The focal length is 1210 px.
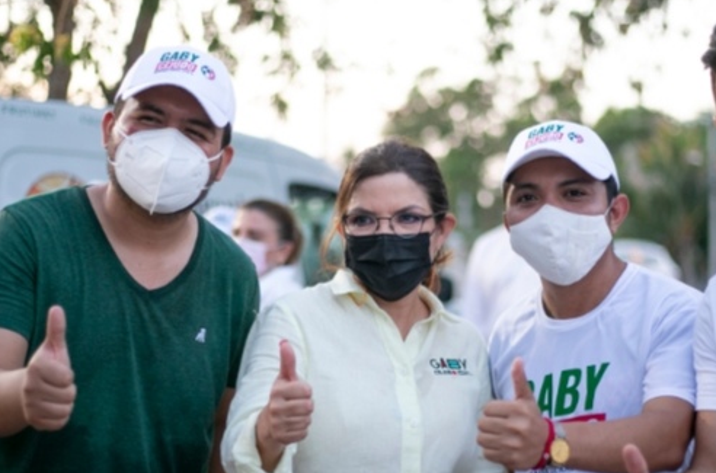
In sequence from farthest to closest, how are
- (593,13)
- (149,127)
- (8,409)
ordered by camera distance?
(593,13)
(149,127)
(8,409)

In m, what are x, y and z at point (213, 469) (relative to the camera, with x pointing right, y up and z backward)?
(-0.38, -0.62, -3.21)

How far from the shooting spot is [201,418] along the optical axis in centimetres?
294

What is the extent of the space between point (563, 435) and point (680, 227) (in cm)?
4802

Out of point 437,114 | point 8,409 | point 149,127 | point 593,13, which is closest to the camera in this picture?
point 8,409

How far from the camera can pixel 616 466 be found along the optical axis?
2748 millimetres

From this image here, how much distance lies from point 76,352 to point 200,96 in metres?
0.70

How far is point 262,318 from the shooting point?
3164 millimetres

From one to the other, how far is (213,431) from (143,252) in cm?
51

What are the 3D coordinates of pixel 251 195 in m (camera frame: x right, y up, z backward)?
(-0.73, 0.28, -8.35)

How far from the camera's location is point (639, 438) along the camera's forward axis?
9.23 ft

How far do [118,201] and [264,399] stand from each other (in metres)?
0.61

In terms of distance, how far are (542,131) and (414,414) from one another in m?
0.86

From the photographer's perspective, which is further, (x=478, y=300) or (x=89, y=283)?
(x=478, y=300)

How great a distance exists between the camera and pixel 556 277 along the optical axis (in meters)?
3.22

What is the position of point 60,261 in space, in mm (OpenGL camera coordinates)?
(-688, -58, -2836)

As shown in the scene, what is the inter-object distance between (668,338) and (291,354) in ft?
3.29

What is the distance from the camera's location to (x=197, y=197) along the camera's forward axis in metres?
3.02

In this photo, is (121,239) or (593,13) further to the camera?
(593,13)

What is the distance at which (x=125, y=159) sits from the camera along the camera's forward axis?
297 cm

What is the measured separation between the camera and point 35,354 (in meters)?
2.51

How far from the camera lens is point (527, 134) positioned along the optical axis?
3.35 m
